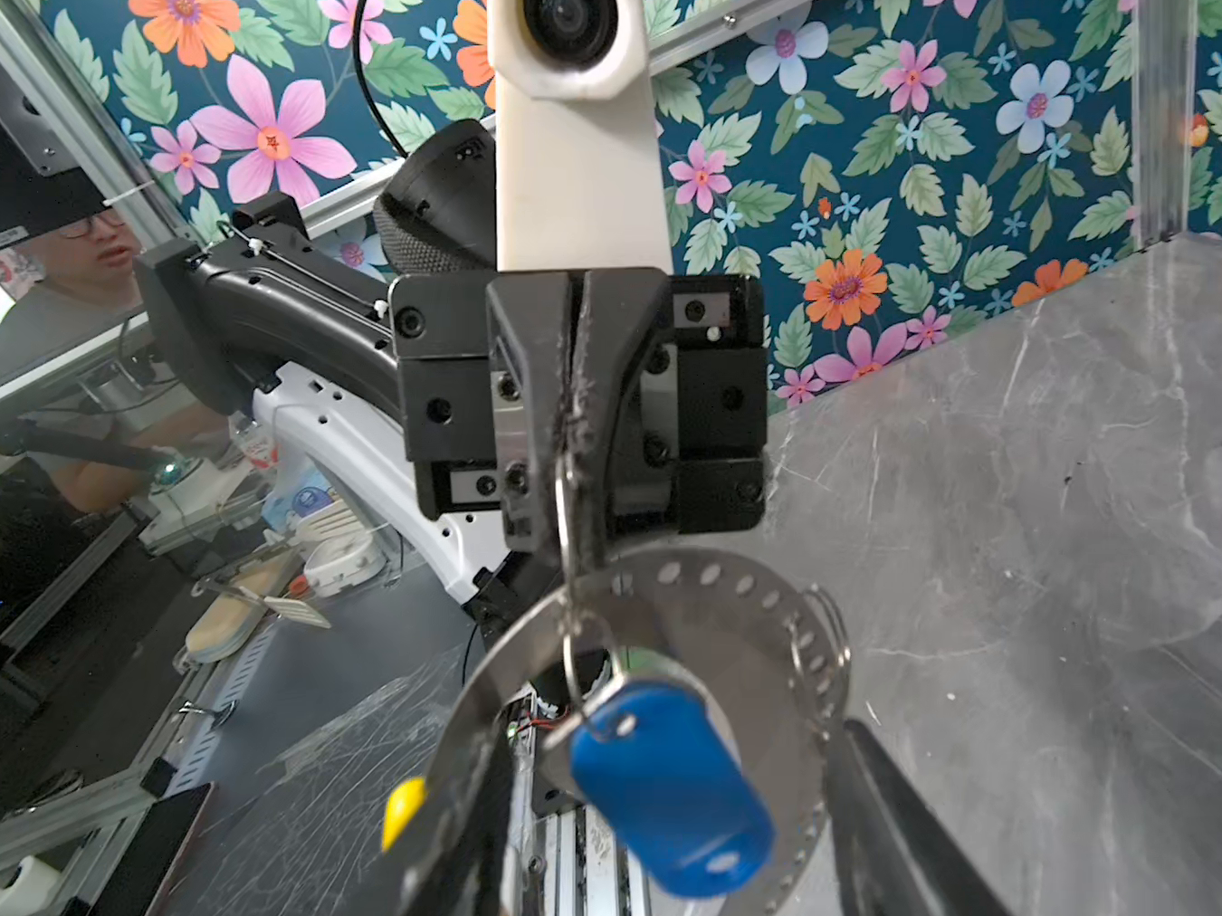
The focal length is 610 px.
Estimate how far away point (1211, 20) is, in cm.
61.3
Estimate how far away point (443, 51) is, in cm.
58.8
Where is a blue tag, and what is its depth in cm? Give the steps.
Pixel: (657, 773)
Edge pixels: (618, 835), (728, 752)
Apparent size = √((728 - 618)² + (835 - 752)²) = 138 px
True size ≈ 1.7 cm
Distance = focal length × true size / apparent size = 610 × 1.7 / 138 = 7.5 cm
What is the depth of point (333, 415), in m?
0.408
